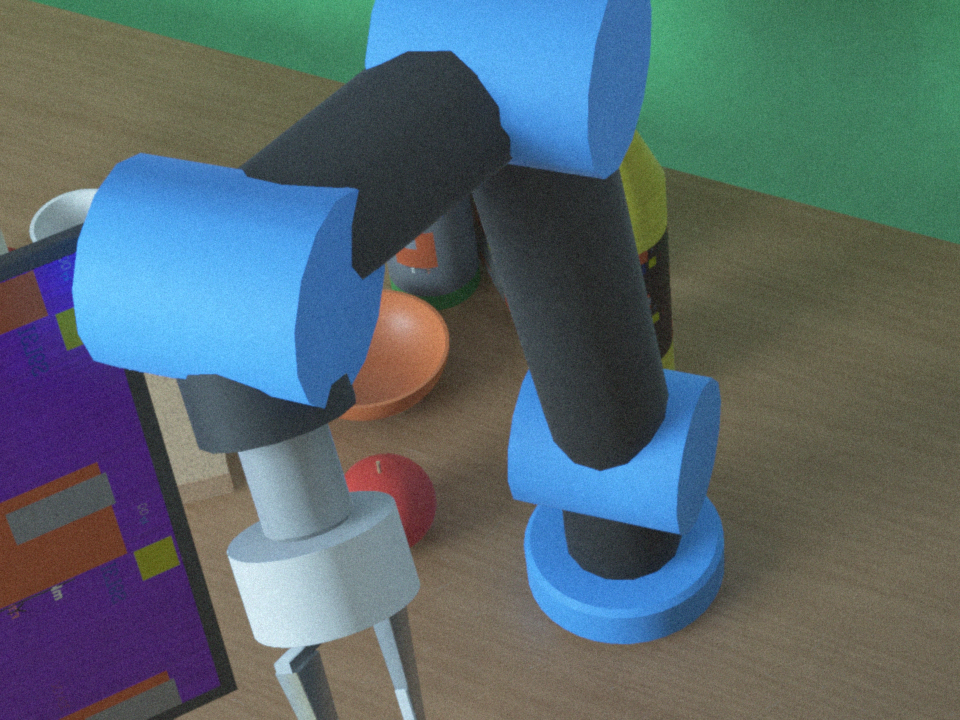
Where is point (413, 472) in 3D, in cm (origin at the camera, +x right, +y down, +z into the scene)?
(-4.5, 7.6, 144.6)

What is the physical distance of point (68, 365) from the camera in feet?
3.39

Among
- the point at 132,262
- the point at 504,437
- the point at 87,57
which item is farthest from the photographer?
the point at 87,57

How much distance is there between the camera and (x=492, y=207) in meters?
1.08

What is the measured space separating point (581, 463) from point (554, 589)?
12.1 cm

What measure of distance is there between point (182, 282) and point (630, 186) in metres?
0.53

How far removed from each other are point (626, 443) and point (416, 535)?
0.22 meters

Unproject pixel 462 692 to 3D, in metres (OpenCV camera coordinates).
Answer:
(-0.011, 0.214, 1.384)

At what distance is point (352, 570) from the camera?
981mm

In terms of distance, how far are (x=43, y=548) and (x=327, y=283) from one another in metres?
0.25

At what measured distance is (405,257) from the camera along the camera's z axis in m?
1.60

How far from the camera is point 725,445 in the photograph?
4.961 feet

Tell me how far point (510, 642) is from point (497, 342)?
0.919ft

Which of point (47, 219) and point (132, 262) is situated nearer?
point (132, 262)

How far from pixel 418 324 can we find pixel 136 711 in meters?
0.47

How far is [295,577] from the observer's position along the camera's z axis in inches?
38.51

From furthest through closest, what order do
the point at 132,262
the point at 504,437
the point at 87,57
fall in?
the point at 87,57 > the point at 504,437 > the point at 132,262

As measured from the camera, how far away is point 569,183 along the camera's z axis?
3.470 feet

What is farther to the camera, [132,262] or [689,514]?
[689,514]

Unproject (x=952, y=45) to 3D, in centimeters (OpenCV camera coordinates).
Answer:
(37.9, -25.2, 172.5)

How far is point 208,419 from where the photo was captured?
3.188ft

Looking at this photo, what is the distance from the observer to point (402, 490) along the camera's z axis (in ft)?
4.70

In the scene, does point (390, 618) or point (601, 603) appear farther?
point (601, 603)
